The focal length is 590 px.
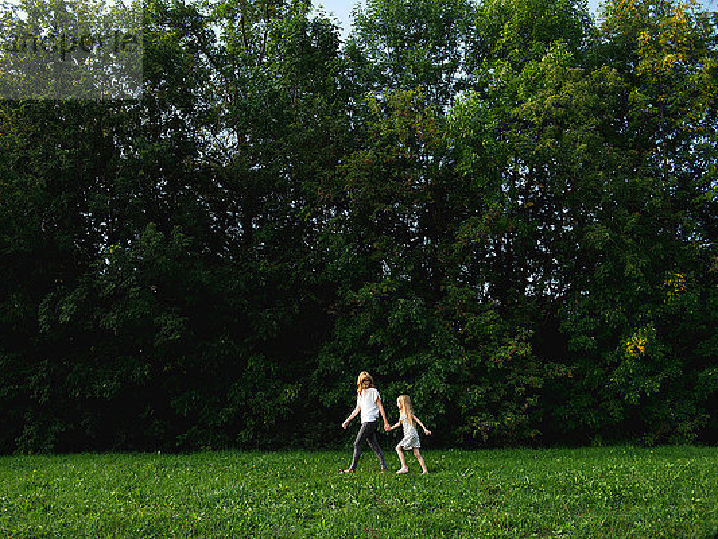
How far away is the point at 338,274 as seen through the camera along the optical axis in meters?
17.5

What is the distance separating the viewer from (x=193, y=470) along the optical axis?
12.4 m

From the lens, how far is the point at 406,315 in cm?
1594

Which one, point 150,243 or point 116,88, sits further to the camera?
point 116,88

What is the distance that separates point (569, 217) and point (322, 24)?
35.7ft

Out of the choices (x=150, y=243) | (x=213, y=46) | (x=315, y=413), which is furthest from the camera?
(x=213, y=46)

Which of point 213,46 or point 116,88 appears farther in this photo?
point 213,46

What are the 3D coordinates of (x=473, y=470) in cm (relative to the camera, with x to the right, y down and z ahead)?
(228, 401, 1172)

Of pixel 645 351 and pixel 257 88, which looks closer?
pixel 645 351

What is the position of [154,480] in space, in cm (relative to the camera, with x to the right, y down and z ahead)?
(-399, 411, 1130)

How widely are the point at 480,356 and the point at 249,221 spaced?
8.96 meters

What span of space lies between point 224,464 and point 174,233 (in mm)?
6376

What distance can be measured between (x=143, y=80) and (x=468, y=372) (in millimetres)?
13402

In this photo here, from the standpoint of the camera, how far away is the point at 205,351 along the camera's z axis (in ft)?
56.6

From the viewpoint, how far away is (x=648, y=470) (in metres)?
11.1

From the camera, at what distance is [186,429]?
17632 mm

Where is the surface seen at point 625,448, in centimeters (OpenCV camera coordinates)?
(750, 502, 1668)

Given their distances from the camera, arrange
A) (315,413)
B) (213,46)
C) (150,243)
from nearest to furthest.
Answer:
(150,243), (315,413), (213,46)

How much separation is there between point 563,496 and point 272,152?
44.7ft

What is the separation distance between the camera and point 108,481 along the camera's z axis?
1122 cm

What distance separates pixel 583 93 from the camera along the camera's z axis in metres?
17.0

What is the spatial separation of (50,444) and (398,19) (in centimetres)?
1823

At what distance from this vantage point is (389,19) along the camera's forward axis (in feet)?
71.7
